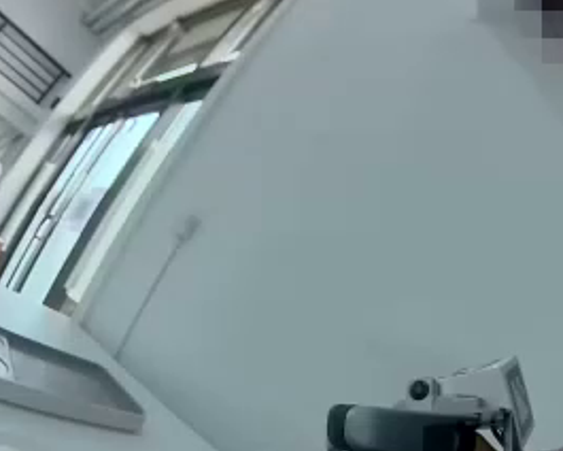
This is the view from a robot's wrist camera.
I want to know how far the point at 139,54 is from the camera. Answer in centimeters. ~444.3 centimeters
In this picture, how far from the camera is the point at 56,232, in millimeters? ~2415 millimeters
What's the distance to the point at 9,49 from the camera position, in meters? ~3.935 meters
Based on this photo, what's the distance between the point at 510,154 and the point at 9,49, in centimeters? ~634.4 centimeters
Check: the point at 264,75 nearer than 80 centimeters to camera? no
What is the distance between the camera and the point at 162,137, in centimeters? ~236.1 centimeters
